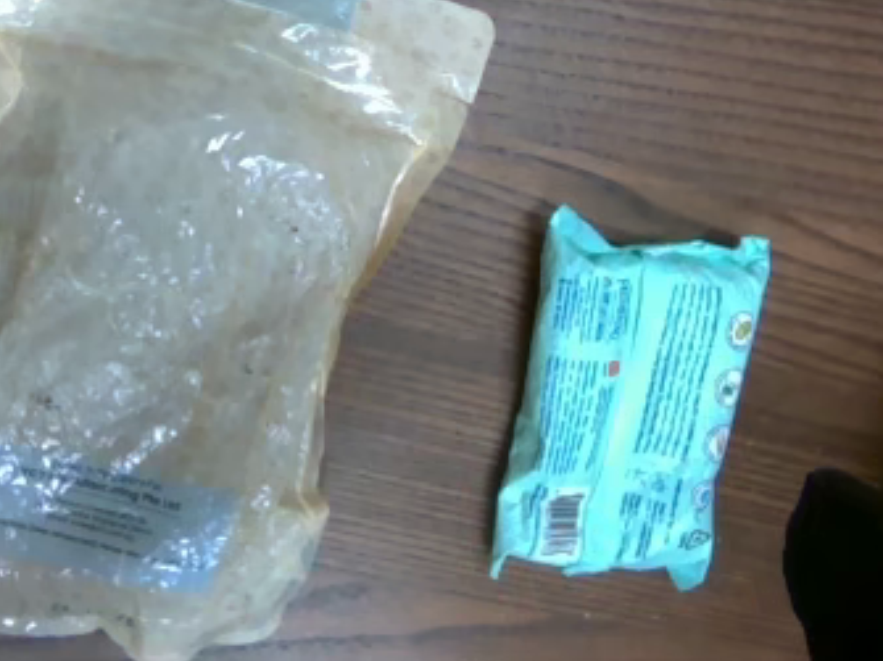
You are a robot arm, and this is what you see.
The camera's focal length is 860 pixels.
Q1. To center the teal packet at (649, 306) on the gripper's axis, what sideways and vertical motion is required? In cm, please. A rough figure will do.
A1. Move the gripper 9 cm right and 8 cm down.

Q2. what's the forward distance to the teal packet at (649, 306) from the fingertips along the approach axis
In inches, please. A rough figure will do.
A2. Something like 6 in.

